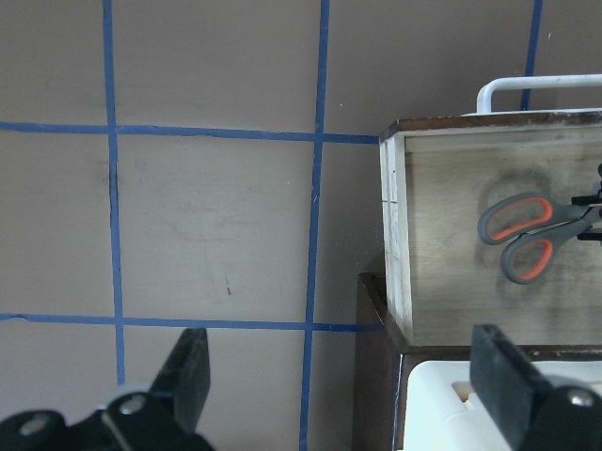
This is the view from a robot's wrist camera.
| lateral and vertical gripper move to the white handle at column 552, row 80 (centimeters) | 19.1 to the right, then 11.4 up |
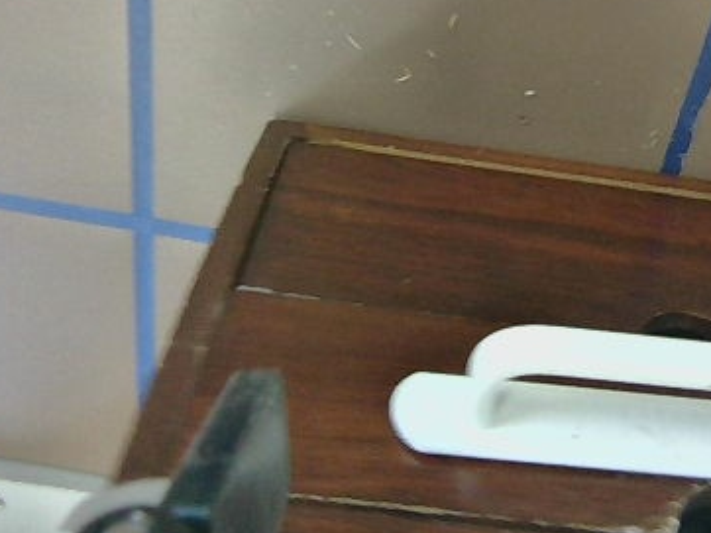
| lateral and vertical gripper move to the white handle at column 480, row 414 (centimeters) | 1.7 to the left, then 5.7 down |
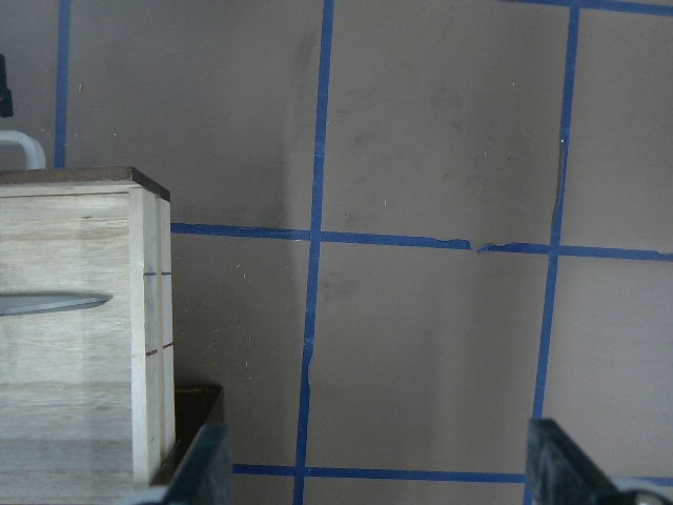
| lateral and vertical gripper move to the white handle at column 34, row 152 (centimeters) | 22.0 to the left, then 10.9 up |
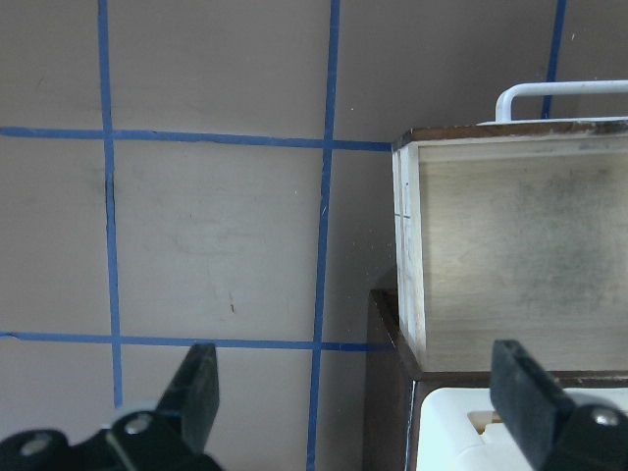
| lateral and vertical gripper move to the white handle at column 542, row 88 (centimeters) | 15.9 to the right, then 10.9 up |
